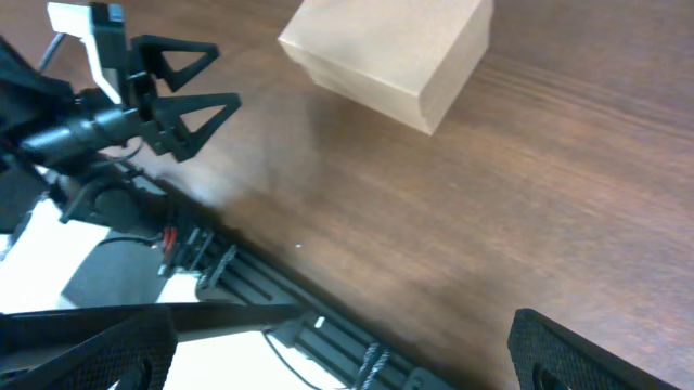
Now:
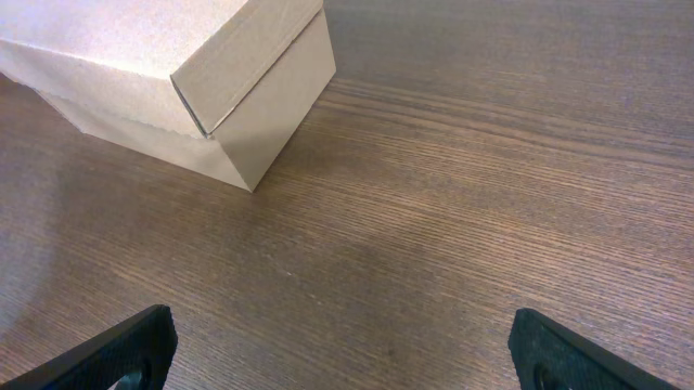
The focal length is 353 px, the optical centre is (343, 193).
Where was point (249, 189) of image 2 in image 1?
[430, 133]
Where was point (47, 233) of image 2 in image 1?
[313, 149]
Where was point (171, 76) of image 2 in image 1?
[418, 94]
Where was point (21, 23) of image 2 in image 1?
[316, 40]
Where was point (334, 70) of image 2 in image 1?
[487, 48]
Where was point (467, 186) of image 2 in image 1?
[566, 145]
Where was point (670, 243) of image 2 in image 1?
[683, 192]
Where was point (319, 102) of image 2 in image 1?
[474, 74]
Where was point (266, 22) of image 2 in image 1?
[459, 46]
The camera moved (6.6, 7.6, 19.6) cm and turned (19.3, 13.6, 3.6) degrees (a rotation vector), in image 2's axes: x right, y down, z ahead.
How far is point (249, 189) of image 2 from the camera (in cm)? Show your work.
Match in image 1: (430, 133)
Lens distortion: small
With the camera's turn undone = (430, 133) rotated by (-19.3, -13.6, -3.6) degrees = (344, 251)
Disparity in x = 344 - 249 = 95 px
Pixels from centre = 344 - 343 = 1 px
Depth = (focal length × move right - pixels from centre × move ahead) / disparity = (353 × 6.6 - 1 × 19.6) / 95 = (2329.8 - 19.6) / 95 = 2310.2 / 95 = 24.3 cm
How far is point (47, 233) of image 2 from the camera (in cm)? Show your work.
Match in image 1: (313, 149)
Lens distortion: small
With the camera's turn undone = (313, 149) rotated by (-19.3, -13.6, -3.6) degrees = (224, 276)
Disparity in x = 224 - 47 = 177 px
Pixels from centre = 224 - 343 = -119 px
Depth = (focal length × move right - pixels from centre × move ahead) / disparity = (353 × 6.6 - (-119) × 19.6) / 177 = (2329.8 - (-2332.4)) / 177 = 4662.2 / 177 = 26.3 cm
